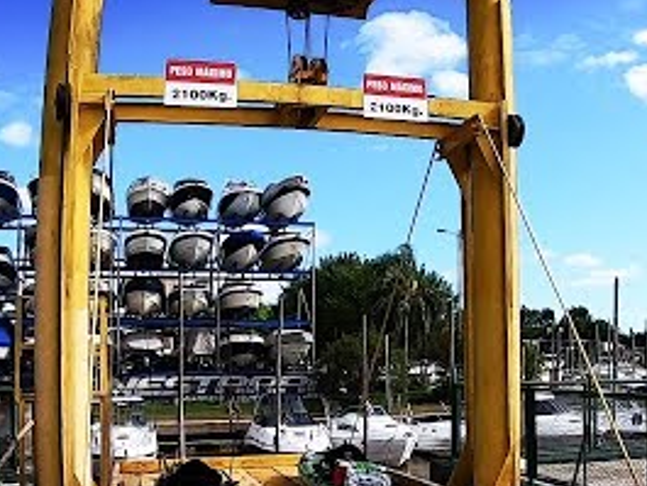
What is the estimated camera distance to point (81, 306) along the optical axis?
272 inches

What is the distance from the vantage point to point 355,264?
5261 centimetres

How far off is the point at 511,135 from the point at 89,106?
12.0ft

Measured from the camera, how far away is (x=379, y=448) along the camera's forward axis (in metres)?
14.9

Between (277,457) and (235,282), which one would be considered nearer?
(277,457)

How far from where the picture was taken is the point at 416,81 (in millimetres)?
8270

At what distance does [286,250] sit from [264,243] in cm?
52

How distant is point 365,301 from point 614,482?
34.4m

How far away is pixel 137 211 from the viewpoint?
54.1ft

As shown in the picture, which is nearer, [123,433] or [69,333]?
[69,333]

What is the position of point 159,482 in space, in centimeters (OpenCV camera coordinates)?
(-151, 222, 856)

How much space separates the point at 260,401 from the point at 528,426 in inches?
301

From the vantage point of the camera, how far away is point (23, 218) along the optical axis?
54.5 ft

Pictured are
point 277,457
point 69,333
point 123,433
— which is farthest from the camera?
point 123,433

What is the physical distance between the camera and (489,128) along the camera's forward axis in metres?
8.58

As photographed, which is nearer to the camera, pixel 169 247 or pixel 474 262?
pixel 474 262

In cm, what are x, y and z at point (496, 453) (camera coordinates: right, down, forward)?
(168, 202, 873)

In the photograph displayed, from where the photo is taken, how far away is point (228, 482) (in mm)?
8494

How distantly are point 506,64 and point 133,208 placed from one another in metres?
9.26

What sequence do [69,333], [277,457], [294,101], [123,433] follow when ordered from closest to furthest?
[69,333], [294,101], [277,457], [123,433]

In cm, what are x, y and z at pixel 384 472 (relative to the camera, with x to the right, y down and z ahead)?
(57, 214, 849)

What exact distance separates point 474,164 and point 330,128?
1553mm

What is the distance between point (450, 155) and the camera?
9.32 meters
